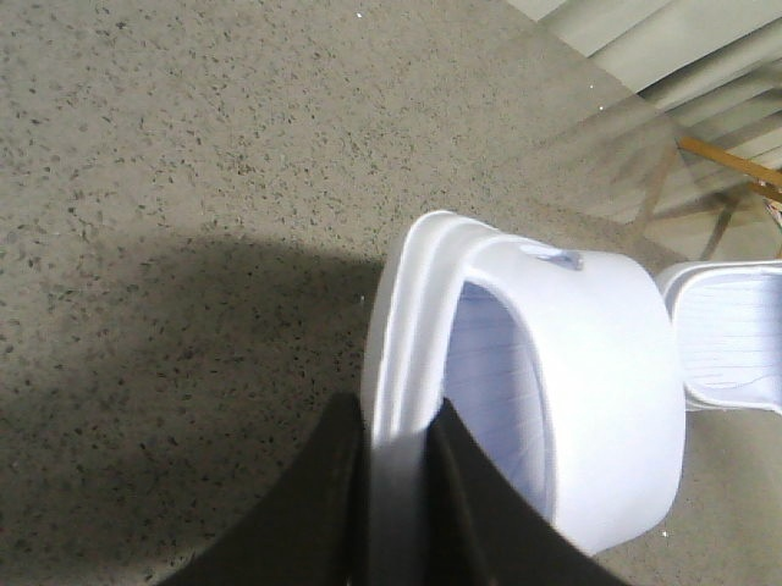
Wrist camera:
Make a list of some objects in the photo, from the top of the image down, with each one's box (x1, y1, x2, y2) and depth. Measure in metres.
1. white slipper: [362, 211, 684, 584]; 0.138 m
2. white slipper: [657, 261, 782, 414]; 0.268 m

